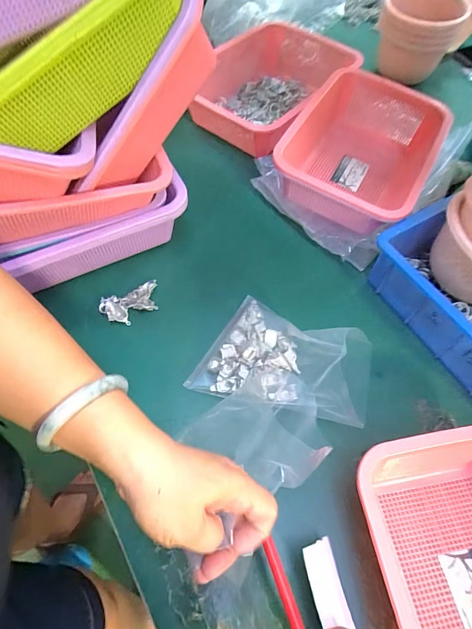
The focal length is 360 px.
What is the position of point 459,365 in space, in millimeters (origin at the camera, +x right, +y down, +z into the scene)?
(258, 58, 416)

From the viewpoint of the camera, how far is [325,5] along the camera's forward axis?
825mm

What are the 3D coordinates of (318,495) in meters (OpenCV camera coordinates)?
(0.084, 0.185, 0.369)

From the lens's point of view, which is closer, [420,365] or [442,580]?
[442,580]

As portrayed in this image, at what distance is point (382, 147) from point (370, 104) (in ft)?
0.234

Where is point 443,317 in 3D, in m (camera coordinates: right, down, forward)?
(0.237, 0.003, 0.413)

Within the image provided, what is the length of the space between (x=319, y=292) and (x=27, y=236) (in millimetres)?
373

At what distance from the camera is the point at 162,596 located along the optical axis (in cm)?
33.3

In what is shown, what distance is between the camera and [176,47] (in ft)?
1.138

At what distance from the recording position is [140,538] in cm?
35.5

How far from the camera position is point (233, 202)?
61.2cm

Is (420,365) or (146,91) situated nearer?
(146,91)

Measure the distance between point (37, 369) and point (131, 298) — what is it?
253 millimetres

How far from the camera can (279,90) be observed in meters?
0.728

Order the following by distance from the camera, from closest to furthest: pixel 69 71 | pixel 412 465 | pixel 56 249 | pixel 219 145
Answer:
pixel 69 71, pixel 412 465, pixel 56 249, pixel 219 145

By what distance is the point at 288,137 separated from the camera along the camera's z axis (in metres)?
0.502

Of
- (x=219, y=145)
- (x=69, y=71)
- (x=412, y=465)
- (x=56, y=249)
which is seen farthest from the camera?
(x=219, y=145)

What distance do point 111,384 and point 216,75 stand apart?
0.782m

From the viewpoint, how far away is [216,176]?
0.645m

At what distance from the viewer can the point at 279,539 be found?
1.149 feet

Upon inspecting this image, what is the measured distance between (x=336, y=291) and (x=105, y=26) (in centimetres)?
38.2

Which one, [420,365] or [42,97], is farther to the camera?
[420,365]

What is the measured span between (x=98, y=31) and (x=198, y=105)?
0.314 m
